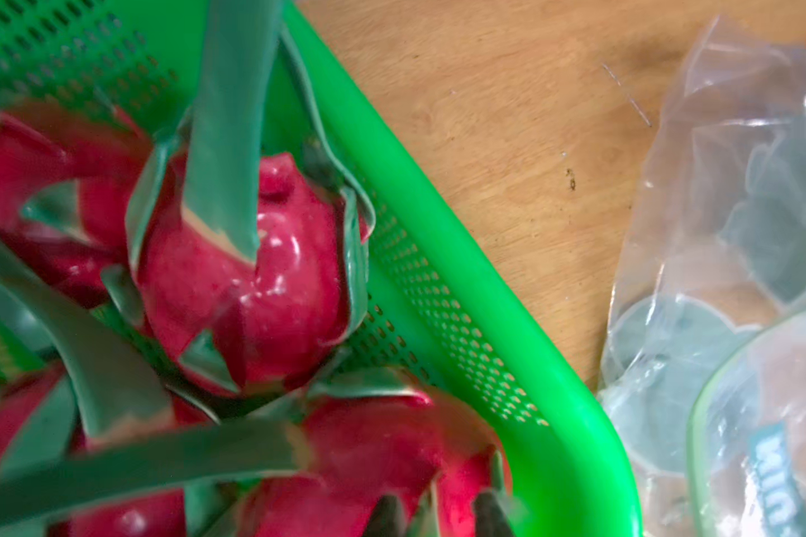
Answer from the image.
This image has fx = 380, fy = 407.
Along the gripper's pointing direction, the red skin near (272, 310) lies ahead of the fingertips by 0.061 metres.
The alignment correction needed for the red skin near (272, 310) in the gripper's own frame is 0.058 metres to the left and 0.021 metres up.
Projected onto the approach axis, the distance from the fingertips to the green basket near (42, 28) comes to 0.149 metres.
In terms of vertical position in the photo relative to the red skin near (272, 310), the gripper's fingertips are further down.
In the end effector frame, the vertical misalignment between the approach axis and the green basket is 0.115 metres up.
